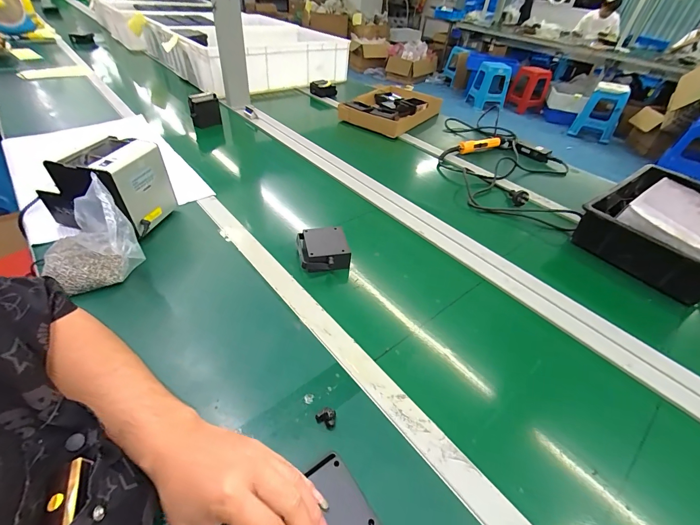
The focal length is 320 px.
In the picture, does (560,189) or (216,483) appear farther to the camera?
(560,189)

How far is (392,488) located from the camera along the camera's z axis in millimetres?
362

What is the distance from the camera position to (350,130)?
122.1 cm

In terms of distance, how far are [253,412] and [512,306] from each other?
17.79 inches

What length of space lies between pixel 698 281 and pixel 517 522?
58.3 centimetres

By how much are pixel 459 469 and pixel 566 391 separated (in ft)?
0.704

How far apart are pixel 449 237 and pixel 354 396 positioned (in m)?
0.421

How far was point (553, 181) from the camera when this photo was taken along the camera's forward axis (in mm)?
1012

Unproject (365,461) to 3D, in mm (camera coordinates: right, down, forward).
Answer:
(19, 236, 379)

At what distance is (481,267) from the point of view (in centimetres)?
64.4

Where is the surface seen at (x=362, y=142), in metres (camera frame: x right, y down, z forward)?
(0.048, -0.459, 1.219)

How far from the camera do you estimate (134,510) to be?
0.280 metres

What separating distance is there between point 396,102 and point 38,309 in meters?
1.264

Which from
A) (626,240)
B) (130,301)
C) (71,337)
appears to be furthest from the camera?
(626,240)

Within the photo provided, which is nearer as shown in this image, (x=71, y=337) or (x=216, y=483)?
(x=216, y=483)

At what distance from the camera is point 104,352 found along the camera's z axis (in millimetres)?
347

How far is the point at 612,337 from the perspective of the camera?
532mm

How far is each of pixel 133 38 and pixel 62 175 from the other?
1730 mm

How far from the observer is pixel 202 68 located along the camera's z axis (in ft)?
4.050

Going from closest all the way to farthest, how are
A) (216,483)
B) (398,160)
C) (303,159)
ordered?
(216,483) < (303,159) < (398,160)

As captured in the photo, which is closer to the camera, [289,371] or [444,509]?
[444,509]

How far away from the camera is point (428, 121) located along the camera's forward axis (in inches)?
50.60

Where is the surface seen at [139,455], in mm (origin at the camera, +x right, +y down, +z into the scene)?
(-194, 178, 294)
